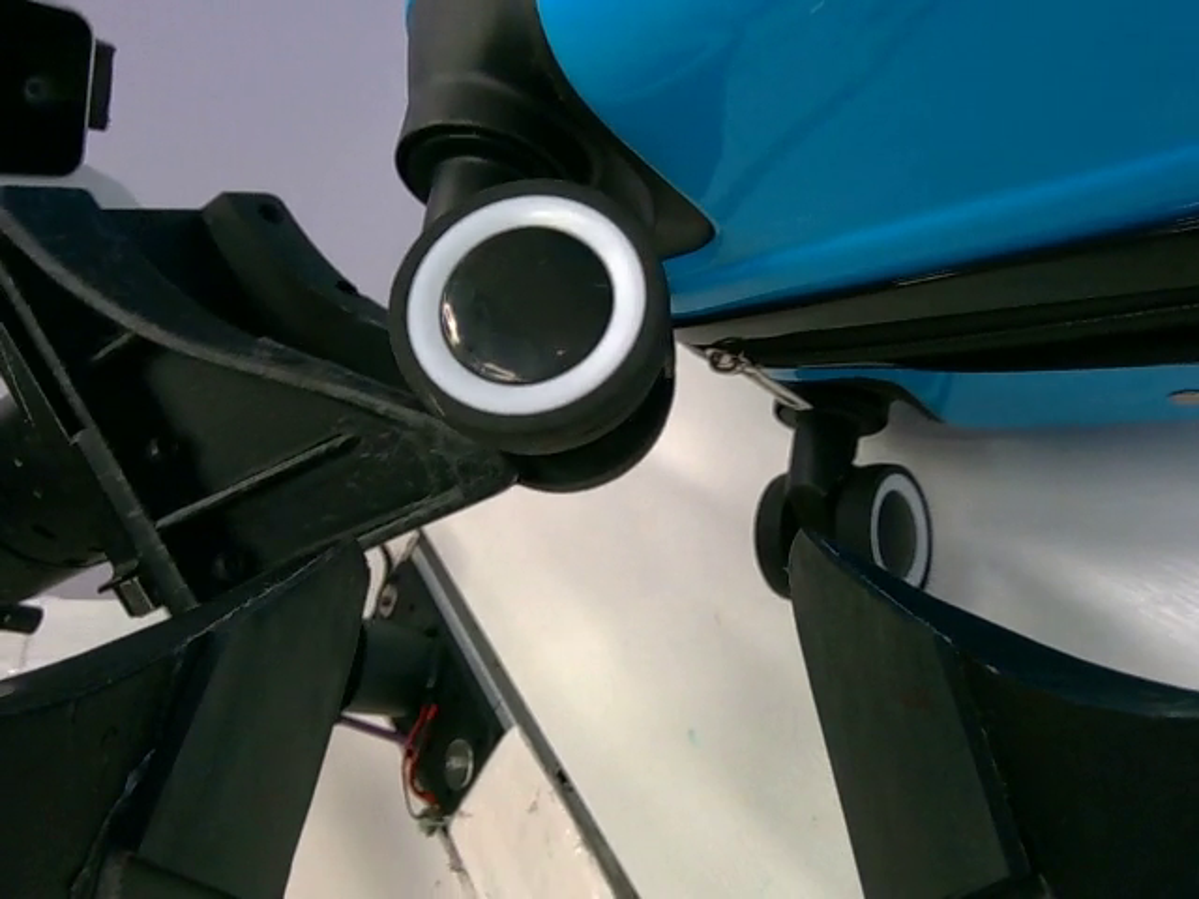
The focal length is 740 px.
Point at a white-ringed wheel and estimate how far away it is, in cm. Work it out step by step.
Pixel: (532, 319)
Opposite edges: (393, 326), (668, 309)
Size in the image = √((668 − 393)² + (326 − 309)²) = 276 px
Real size ≈ 4.8 cm
Distance = focal length × real size / size in the image = 740 × 4.8 / 276 = 12.9 cm
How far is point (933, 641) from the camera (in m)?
0.088
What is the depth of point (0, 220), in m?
0.154
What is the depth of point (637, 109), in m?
0.132
